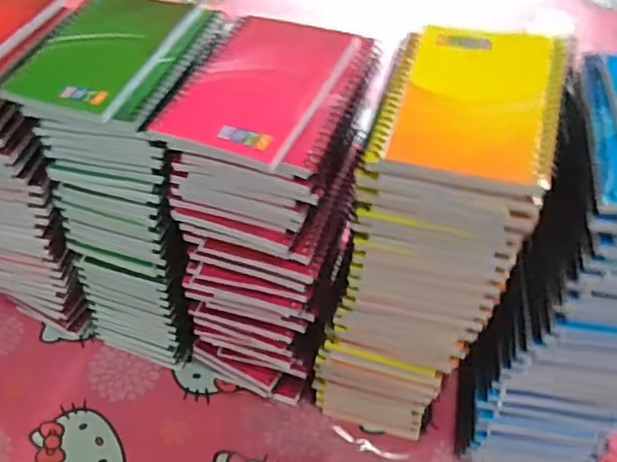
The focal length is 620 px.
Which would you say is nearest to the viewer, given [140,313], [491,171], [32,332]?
[491,171]

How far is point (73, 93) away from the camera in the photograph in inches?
15.19

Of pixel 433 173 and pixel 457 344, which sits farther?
pixel 457 344

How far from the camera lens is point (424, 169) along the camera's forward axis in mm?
356

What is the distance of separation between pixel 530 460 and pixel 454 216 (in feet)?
0.824

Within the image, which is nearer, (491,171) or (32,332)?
(491,171)

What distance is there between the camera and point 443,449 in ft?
1.729

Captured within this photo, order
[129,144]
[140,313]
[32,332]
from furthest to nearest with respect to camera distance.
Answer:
[32,332] > [140,313] > [129,144]

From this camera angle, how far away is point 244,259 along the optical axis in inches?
17.01

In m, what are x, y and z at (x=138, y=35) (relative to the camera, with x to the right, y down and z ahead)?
(-0.127, -0.141, 0.473)

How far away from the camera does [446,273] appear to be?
0.403m

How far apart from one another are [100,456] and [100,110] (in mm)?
295

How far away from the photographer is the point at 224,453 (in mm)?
508

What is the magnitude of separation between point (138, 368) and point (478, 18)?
72.2 cm

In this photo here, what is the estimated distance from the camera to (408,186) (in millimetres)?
364

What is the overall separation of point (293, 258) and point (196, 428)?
208 mm

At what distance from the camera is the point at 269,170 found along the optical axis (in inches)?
14.12

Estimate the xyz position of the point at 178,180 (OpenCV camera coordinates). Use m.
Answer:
(-0.084, -0.031, 0.400)

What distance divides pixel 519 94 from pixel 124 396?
387 mm

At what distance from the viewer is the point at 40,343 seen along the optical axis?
570 millimetres

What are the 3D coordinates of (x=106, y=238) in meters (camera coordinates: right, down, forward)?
(-0.156, 0.005, 0.467)

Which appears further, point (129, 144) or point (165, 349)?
point (165, 349)

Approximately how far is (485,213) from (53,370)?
1.329 feet
